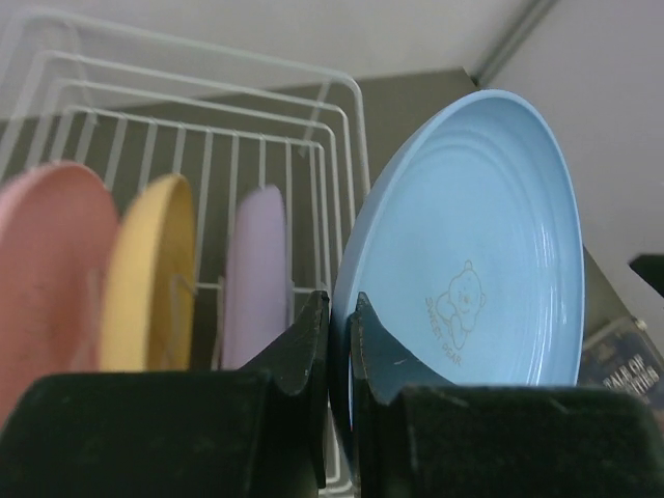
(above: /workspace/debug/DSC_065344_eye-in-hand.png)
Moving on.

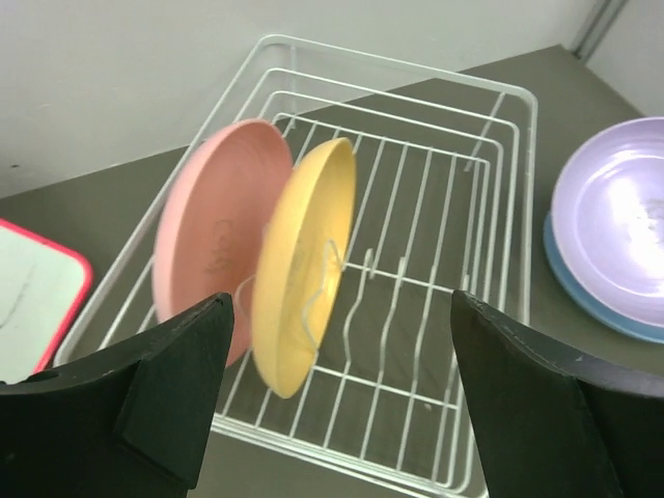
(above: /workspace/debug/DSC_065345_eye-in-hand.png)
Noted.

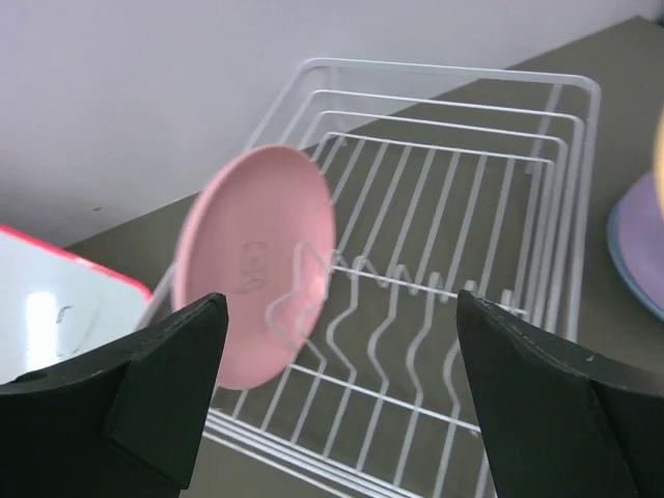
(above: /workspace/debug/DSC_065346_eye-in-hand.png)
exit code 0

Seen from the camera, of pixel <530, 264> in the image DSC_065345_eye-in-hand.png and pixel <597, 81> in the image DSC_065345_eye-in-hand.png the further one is pixel <597, 81> in the image DSC_065345_eye-in-hand.png.
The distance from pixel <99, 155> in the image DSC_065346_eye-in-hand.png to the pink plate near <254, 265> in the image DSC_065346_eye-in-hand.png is 0.27 m.
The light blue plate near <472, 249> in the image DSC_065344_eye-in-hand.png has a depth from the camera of 0.20 m.
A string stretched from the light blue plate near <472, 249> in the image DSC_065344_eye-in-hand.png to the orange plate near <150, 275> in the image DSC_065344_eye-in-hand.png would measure 0.16 m.
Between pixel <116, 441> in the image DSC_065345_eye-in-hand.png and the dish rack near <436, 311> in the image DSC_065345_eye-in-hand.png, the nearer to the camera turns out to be pixel <116, 441> in the image DSC_065345_eye-in-hand.png.
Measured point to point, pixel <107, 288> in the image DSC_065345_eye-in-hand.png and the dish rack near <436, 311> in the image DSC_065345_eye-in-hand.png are 0.33 m apart.
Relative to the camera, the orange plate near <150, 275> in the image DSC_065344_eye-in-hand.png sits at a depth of 0.20 m.
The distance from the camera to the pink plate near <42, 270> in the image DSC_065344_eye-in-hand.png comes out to 0.26 m.
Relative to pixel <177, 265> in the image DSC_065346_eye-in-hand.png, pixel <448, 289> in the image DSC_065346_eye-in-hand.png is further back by 0.15 m.
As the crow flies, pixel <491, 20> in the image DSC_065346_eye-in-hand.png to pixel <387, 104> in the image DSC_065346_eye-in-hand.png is 0.17 m.
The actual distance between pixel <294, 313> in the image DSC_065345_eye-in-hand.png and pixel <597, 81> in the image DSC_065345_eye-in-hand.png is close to 0.63 m.
